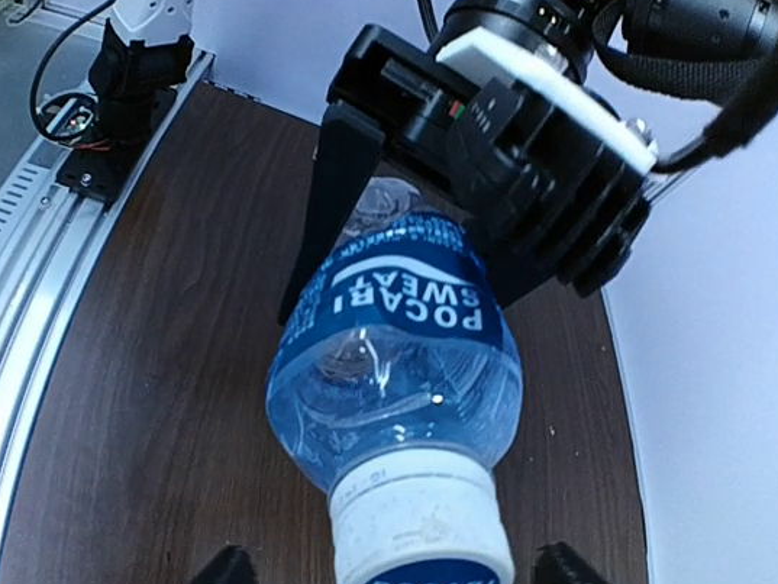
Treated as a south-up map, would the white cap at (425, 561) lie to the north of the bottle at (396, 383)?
yes
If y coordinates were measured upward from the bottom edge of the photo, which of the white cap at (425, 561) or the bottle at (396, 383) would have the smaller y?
the white cap
